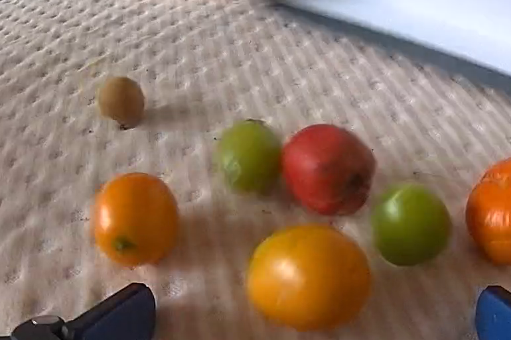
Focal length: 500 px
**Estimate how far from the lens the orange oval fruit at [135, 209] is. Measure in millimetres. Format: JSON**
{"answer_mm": 153}

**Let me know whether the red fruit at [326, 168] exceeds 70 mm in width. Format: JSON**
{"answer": false}

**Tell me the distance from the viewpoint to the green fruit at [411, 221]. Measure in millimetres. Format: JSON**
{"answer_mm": 154}

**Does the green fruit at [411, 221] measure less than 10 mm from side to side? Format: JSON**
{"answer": false}

